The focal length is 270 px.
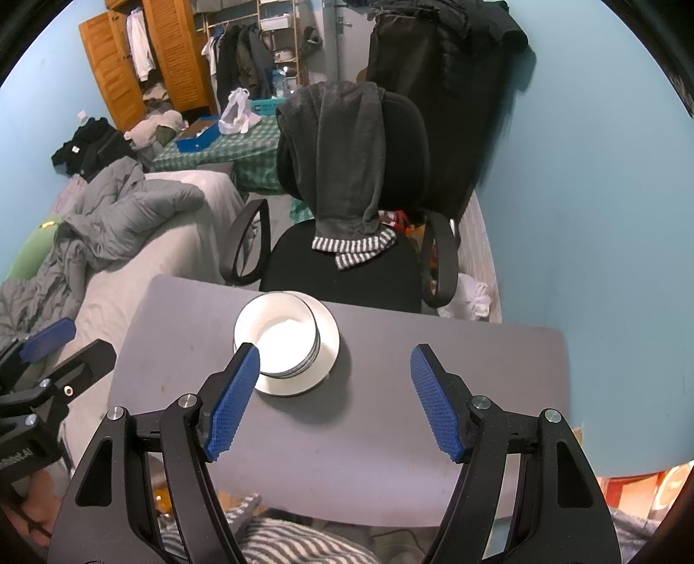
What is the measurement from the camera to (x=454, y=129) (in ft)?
2.560

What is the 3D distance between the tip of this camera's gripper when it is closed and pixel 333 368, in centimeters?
30.2

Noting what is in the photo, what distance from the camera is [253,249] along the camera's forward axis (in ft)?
4.548

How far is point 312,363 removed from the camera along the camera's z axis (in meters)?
0.361

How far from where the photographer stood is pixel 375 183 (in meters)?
0.717

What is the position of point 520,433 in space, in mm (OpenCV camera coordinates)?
(62, 51, 63)

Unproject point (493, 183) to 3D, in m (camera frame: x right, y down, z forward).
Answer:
(0.586, -0.359, 0.824)

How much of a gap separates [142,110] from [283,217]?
185.7cm

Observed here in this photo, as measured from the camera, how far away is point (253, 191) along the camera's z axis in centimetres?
157.7

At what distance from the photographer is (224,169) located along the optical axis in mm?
1326

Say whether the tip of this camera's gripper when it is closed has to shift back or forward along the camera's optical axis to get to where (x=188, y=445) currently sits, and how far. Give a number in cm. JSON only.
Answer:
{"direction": "back", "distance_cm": 7.4}

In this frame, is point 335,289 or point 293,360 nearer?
point 293,360

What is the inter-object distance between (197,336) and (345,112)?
0.616m

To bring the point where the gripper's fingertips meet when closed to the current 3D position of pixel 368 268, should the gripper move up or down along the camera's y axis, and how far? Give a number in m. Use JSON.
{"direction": "up", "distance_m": 0.069}

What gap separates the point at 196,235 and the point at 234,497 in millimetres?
938

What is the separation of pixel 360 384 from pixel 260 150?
4.474 feet

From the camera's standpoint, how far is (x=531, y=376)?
37.5 cm

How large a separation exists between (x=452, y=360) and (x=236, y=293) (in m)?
0.412

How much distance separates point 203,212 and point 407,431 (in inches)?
41.21

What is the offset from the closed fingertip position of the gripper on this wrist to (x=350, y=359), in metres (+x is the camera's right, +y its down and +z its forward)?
(0.022, 0.093, 0.289)

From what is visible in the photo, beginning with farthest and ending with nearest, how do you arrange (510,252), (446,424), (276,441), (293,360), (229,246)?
1. (510,252)
2. (229,246)
3. (276,441)
4. (293,360)
5. (446,424)

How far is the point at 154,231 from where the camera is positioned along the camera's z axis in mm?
892

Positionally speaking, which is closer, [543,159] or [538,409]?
[538,409]

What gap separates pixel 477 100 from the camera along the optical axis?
2.150ft

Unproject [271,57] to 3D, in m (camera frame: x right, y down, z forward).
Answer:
(-0.462, -1.584, 1.369)

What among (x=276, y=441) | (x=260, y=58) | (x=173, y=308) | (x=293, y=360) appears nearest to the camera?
(x=293, y=360)

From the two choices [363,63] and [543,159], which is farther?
[363,63]
